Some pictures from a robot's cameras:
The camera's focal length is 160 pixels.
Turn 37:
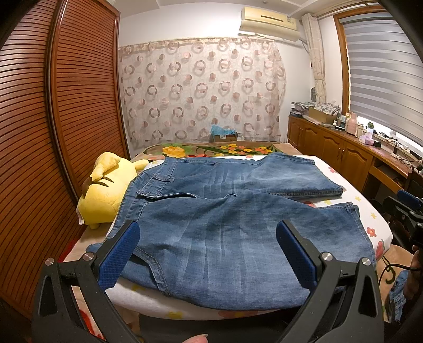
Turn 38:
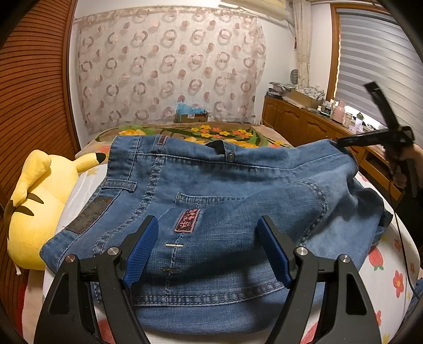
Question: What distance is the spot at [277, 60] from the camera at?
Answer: 1545 millimeters

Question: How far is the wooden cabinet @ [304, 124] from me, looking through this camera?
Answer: 1358 millimeters

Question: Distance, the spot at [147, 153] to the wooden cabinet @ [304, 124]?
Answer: 1638 millimeters

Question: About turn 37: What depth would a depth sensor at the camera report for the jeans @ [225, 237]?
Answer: 241 millimeters

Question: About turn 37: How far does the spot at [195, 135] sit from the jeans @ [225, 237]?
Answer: 1970 millimeters

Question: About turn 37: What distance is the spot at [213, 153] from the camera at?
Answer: 1305 millimeters

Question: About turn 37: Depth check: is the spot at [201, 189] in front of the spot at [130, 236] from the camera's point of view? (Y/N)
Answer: N

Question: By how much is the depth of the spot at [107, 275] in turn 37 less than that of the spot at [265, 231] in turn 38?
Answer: 35 millimeters

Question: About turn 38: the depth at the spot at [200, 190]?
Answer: 188 millimeters

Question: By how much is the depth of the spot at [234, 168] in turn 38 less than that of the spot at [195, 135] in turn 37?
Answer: 1896 millimeters

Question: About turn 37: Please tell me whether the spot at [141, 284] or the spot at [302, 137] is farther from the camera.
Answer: the spot at [302, 137]

